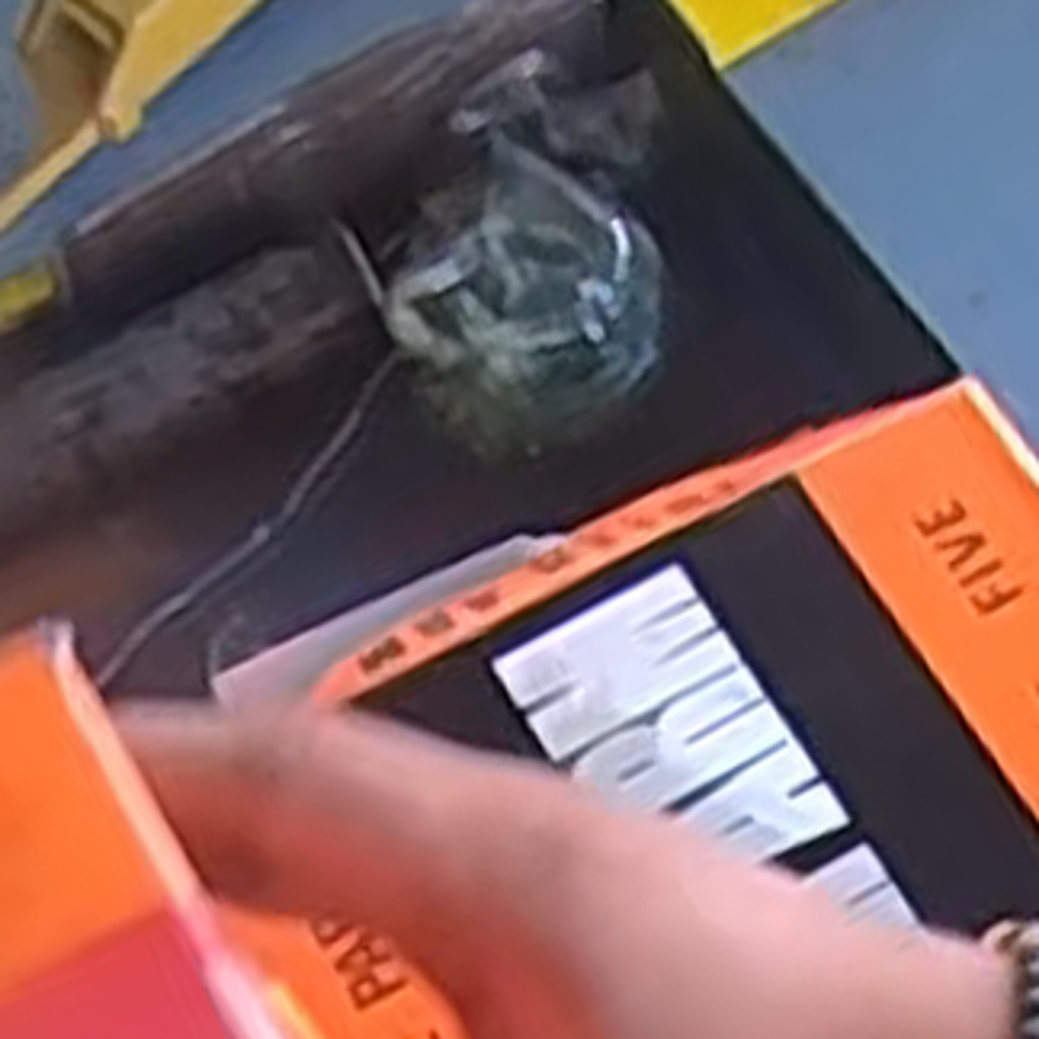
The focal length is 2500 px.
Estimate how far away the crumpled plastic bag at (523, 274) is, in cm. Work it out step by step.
Edges: (623, 198), (433, 416)
Physical size ≈ 7.7 cm
Size in the image = √((623 − 433)² + (416 − 198)²) = 289 px
Distance = focal length × physical size / size in the image = 2500 × 7.7 / 289 = 66.6 cm
